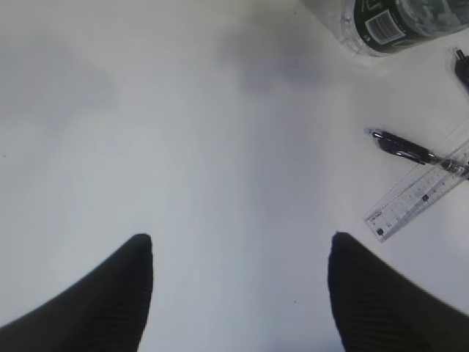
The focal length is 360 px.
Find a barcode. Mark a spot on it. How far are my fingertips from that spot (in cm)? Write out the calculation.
Where the fingertips would meet: pixel (241, 259), depth ≈ 12.0 cm
Barcode: pixel (382, 26), depth ≈ 24.9 cm
Ahead = object depth - fingertip depth = 24.9 - 12.0 = 12.9 cm
Right of the fingertips ≈ 9.9 cm
Down from the fingertips ≈ -12.6 cm
Total distance = √(ahead² + right² + down²) = √(12.9² + 9.9² + (-12.6)²) = 20.6 cm
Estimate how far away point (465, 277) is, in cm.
34.6
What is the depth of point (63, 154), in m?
0.286
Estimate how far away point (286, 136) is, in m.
0.309
